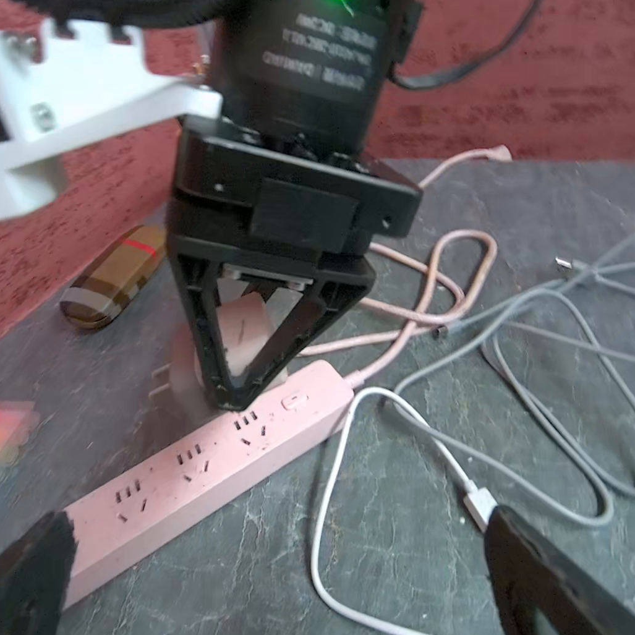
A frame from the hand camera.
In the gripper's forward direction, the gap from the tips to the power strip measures 0.119 meters.
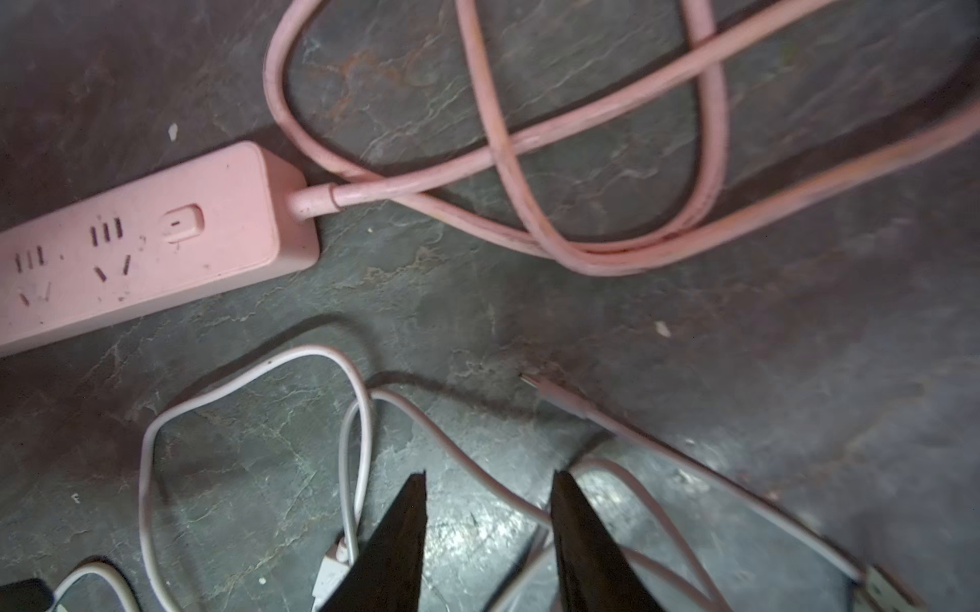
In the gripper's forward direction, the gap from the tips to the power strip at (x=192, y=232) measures 0.061 meters.
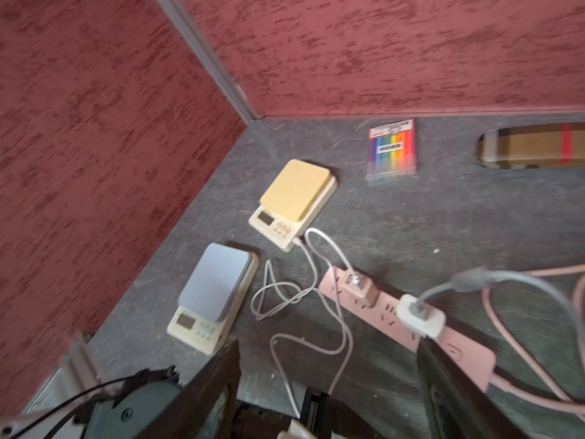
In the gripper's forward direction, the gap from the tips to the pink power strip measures 0.117 meters.
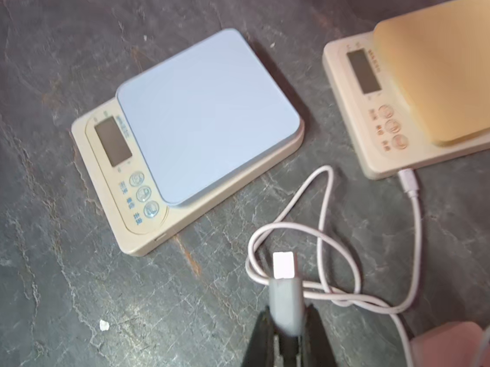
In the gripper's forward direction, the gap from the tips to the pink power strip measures 0.054 meters.
